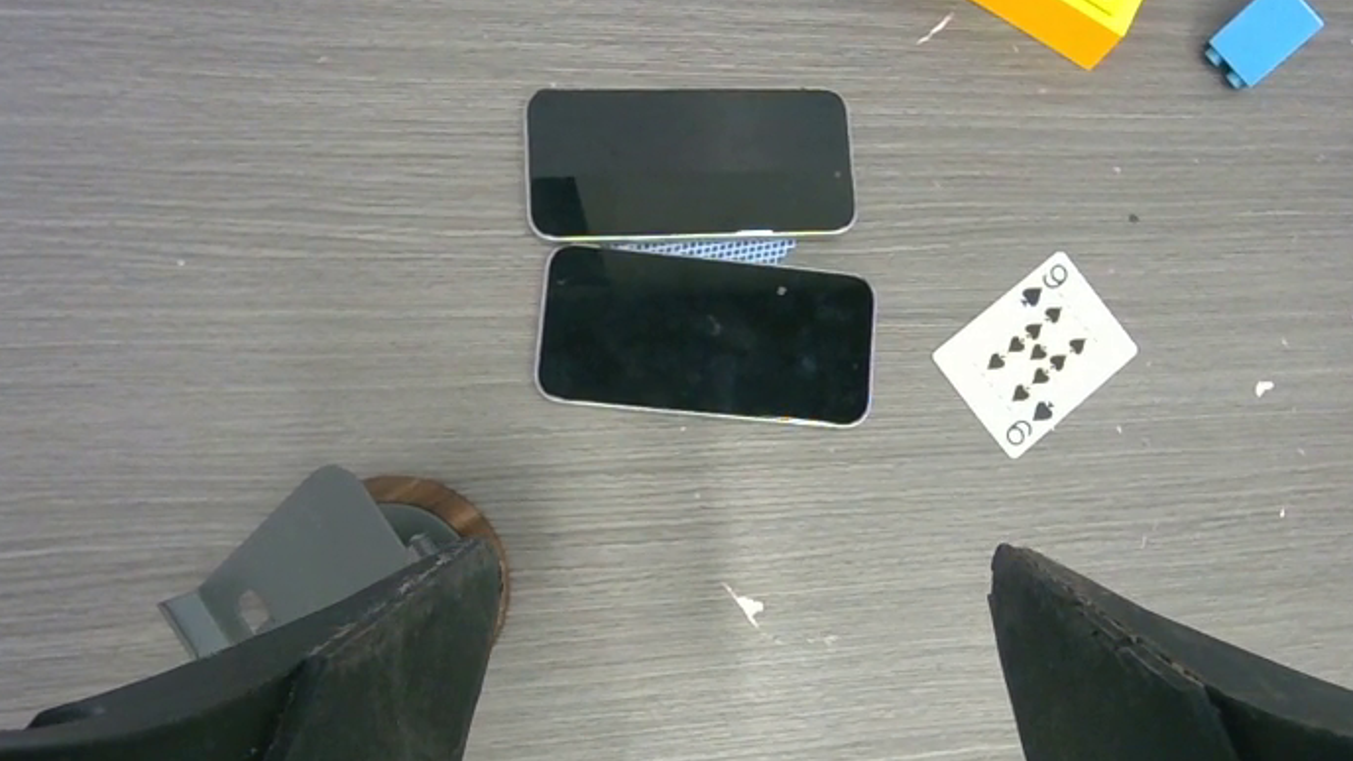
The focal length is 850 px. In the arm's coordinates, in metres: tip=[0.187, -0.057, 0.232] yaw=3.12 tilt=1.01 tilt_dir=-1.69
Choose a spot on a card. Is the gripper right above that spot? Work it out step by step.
Card: at (1037, 352)
Going straight down, the gripper lands at: (669, 560)
Offset right in the picture: about 0.173 m
Offset up in the picture: about 0.099 m
Picture right, in the arm's axes = (cos(yaw), sin(yaw)) = (cos(3.12), sin(3.12)) = (-1.000, 0.022)
Picture up, in the arm's axes = (-sin(yaw), cos(yaw)) = (-0.022, -1.000)
Move = offset right * picture right + offset up * picture up = 0.173 * (-1.000, 0.022) + 0.099 * (-0.022, -1.000) = (-0.175, -0.095) m
Target = tip + move = (0.187, -0.057) + (-0.175, -0.095) = (0.012, -0.152) m
Length of the move = sqrt((-0.175)^2 + (-0.095)^2) = 0.199 m
Lined up (within 0.02 m)? 0.199 >= 0.02, so no
